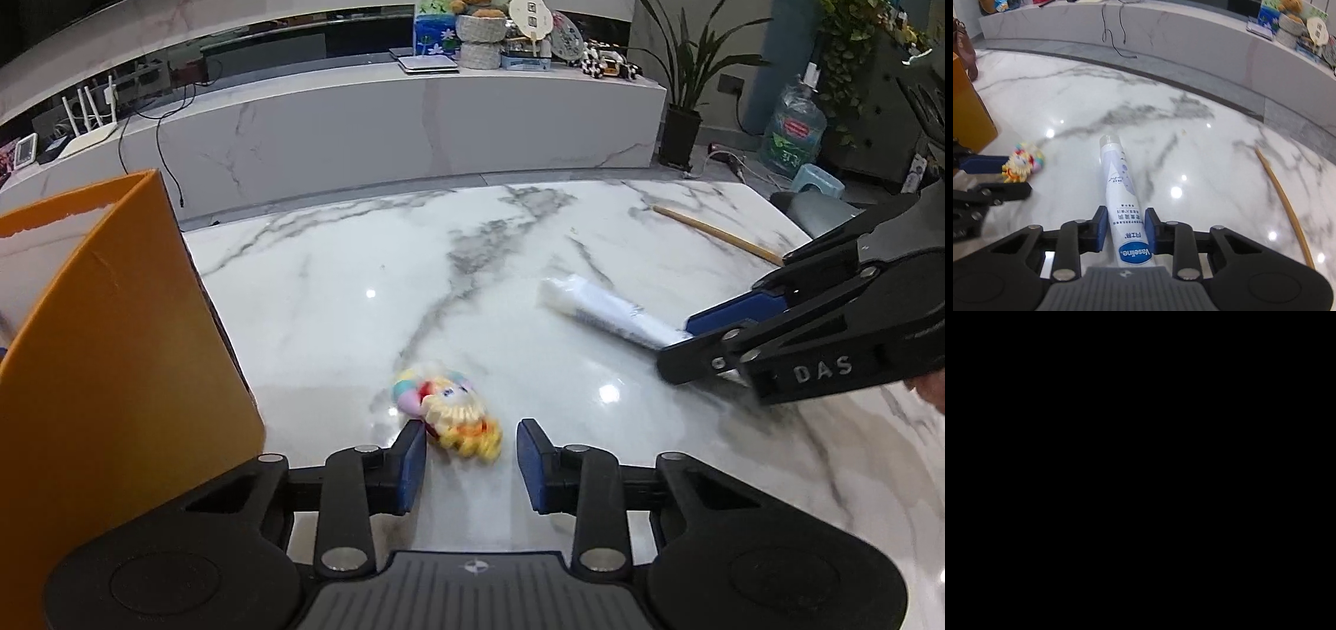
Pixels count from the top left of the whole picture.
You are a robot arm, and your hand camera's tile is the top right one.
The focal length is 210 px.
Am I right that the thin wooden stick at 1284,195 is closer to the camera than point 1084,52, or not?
Yes
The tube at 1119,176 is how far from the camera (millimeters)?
About 150 mm
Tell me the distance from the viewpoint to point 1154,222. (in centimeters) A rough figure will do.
About 11 cm
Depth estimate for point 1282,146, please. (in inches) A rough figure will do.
About 9 in
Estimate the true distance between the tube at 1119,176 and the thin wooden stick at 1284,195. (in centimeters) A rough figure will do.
About 17 cm
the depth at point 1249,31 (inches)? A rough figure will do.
About 33 in
